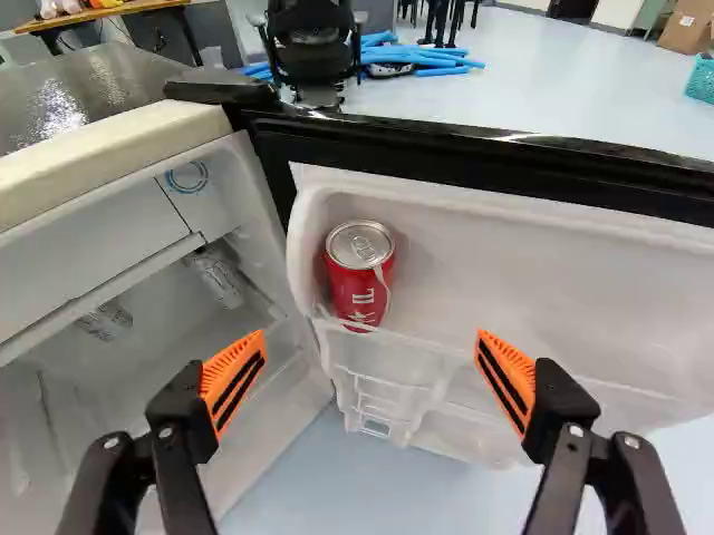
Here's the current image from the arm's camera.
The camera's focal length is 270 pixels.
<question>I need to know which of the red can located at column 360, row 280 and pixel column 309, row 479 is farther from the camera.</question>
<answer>pixel column 309, row 479</answer>
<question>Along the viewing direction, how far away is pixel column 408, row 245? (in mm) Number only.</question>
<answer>232</answer>
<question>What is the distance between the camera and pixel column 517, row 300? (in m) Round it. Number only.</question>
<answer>0.24</answer>
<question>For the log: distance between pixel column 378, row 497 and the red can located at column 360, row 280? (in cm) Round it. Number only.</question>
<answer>71</answer>
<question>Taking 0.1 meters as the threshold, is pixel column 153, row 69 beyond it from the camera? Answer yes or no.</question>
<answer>Yes</answer>
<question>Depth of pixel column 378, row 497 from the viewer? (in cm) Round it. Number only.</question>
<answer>65</answer>
